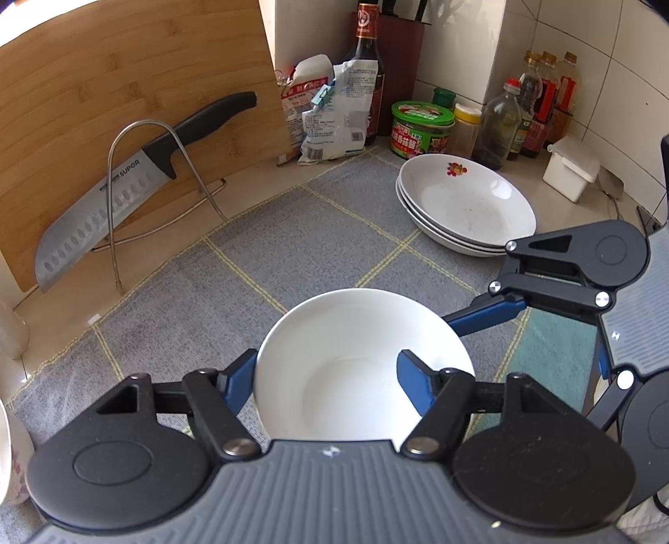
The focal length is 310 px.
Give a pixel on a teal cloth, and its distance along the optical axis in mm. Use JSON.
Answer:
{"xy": [552, 347], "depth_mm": 260}

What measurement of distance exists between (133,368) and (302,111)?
1.295 feet

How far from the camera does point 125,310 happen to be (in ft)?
0.823

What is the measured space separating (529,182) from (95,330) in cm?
69.0

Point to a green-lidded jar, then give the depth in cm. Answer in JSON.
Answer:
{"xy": [420, 130], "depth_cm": 42.0}

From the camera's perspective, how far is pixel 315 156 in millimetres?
430

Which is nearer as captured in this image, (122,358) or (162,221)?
(122,358)

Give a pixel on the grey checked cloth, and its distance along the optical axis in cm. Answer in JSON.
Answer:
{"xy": [293, 234], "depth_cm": 33.5}

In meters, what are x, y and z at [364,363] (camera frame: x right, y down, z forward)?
(0.018, 0.050, 0.176)

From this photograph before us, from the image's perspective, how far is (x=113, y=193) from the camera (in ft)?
0.765

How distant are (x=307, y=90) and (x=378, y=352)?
406 millimetres

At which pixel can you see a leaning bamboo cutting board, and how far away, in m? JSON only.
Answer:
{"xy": [126, 84], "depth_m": 0.205}

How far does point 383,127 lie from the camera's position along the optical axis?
50.6cm

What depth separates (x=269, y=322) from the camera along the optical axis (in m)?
0.263

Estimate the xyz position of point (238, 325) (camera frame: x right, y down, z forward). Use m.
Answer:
(-0.081, 0.041, 0.257)

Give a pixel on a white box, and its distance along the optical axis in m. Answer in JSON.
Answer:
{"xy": [571, 168], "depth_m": 0.420}

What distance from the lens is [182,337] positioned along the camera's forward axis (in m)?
0.243

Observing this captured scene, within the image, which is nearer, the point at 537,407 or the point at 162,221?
the point at 537,407

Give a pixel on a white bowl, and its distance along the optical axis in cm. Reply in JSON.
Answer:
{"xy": [356, 335], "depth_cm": 17.7}

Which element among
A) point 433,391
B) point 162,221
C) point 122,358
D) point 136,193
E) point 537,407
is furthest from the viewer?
point 162,221

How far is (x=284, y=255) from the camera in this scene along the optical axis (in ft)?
1.031

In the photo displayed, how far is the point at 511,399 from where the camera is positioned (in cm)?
7.5

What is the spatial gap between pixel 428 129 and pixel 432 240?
196mm
